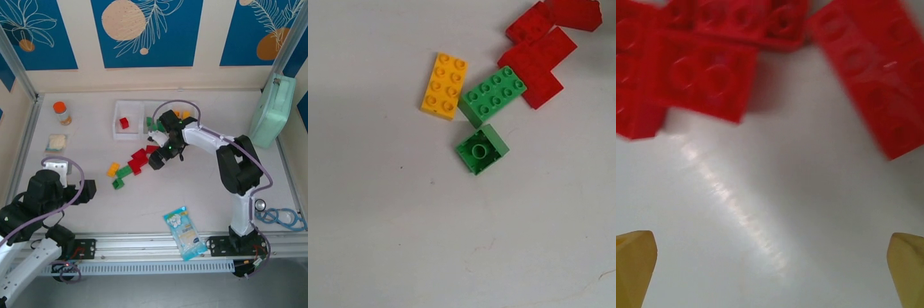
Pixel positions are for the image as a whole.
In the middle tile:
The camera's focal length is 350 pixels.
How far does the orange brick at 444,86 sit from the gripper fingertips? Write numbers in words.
Two hundred forty-nine millimetres.
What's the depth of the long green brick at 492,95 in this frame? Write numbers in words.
Three hundred thirty-two millimetres.
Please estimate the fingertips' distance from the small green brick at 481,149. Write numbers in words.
Two hundred twenty-two millimetres.
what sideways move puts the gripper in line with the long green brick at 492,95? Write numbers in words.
Right by forty millimetres.
